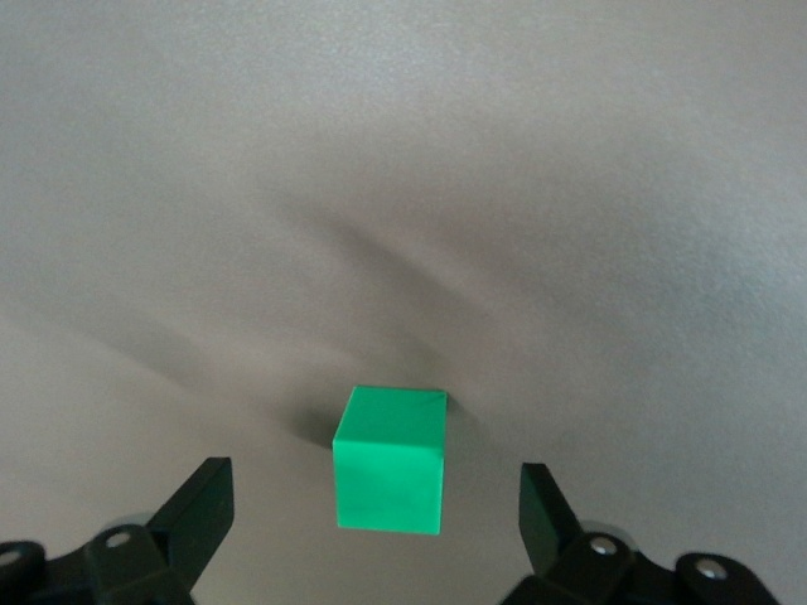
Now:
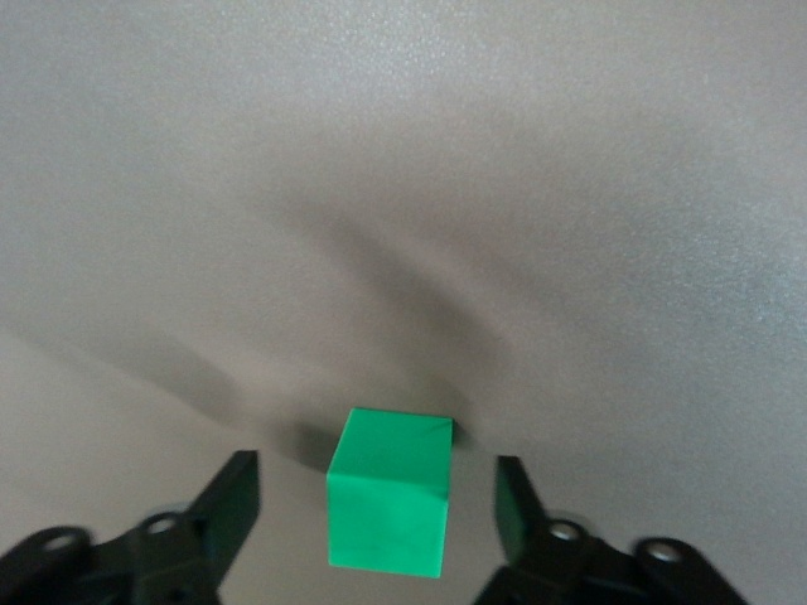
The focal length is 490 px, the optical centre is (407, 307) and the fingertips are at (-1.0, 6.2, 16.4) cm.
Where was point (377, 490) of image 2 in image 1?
[378, 455]
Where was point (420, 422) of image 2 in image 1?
[417, 396]
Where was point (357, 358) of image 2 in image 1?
[357, 339]
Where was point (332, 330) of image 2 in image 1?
[332, 314]
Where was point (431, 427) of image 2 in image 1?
[428, 400]
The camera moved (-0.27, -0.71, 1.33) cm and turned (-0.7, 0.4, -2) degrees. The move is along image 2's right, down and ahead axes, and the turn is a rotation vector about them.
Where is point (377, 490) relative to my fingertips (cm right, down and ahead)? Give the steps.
Same point in image 1: (378, 455)
Lens distortion: small
Without the rotation = (378, 455) rotated by (0.7, -0.4, 2) degrees = (370, 447)
Shift in y = 447 - 490 = -43 px
Pixels from centre = 447 - 307 = 140 px
Depth = (focal length * move down - pixels from centre * move ahead) / shift = (490 * (-0.71) - 140 * 1.33) / (-43) = (-347.9 - 186.2) / (-43) = -534.1 / (-43) = 12.4 cm
Right of the camera = (x - centre x) * depth / focal length = (377 - 407) * 12.4 / 490 = -0.8 cm
Down from the camera = (y - centre y) * depth / focal length = (490 - 307) * 12.4 / 490 = 4.6 cm
From the fingertips = (right, down, depth) - fingertips = (-0.8, 4.6, 12.4) - (-1.0, 6.2, 16.4) = (0.2, -1.6, -4.0) cm
Between the fingers? no
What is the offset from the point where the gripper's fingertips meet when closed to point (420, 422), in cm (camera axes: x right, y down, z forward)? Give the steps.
Same point in image 1: (417, 396)
Lens distortion: small
Without the rotation = (417, 396) rotated by (0.7, -0.4, 2) degrees = (411, 390)
Shift in y = 390 - 422 = -32 px
Pixels from centre = 390 - 307 = 83 px
Depth = (focal length * move down - pixels from centre * move ahead) / shift = (490 * (-0.71) - 83 * 1.33) / (-32) = (-347.9 - 110.39) / (-32) = -458.29 / (-32) = 14.3 cm
Right of the camera = (x - centre x) * depth / focal length = (420 - 407) * 14.3 / 490 = 0.4 cm
Down from the camera = (y - centre y) * depth / focal length = (422 - 307) * 14.3 / 490 = 3.4 cm
From the fingertips = (right, down, depth) - fingertips = (0.4, 3.4, 14.3) - (-1.0, 6.2, 16.4) = (1.4, -2.8, -2.1) cm
Between the fingers? no
